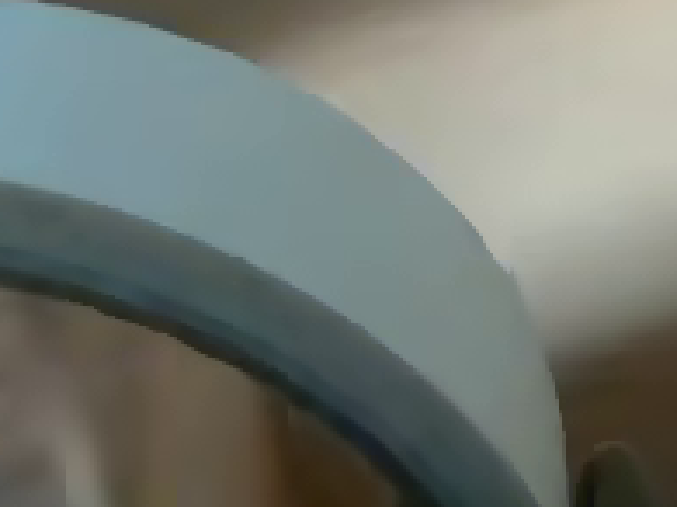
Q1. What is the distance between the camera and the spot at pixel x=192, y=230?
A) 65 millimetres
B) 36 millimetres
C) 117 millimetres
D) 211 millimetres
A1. A)

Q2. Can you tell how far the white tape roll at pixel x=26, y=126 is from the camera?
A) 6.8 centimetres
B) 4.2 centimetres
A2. A)

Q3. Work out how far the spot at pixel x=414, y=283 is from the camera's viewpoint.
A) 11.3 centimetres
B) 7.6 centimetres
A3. B)

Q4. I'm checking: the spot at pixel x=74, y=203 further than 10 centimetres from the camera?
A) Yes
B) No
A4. B)

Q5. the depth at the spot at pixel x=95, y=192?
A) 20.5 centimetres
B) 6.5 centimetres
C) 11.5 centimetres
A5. B)

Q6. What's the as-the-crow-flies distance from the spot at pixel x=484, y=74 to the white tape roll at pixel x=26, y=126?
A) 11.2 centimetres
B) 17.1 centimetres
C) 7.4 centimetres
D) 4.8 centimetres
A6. B)

